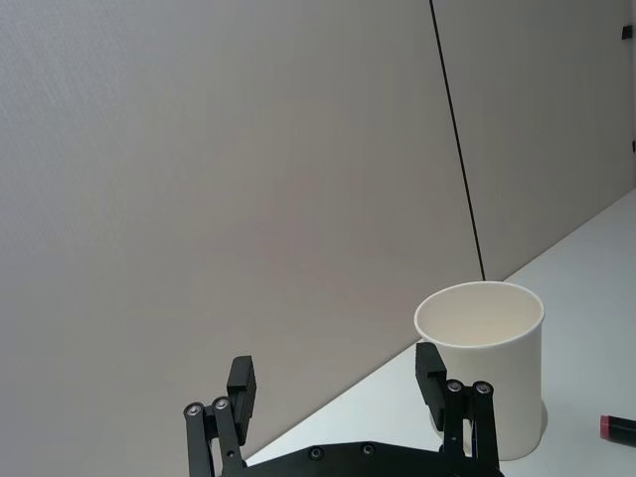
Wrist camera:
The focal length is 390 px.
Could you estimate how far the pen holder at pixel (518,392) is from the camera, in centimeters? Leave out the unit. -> 25.8
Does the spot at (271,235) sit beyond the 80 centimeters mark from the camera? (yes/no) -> no
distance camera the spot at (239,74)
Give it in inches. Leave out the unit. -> 12.5
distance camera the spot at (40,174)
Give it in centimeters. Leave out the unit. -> 25.8
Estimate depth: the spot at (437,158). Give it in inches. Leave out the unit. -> 17.3
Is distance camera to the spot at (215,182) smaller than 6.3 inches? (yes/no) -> no
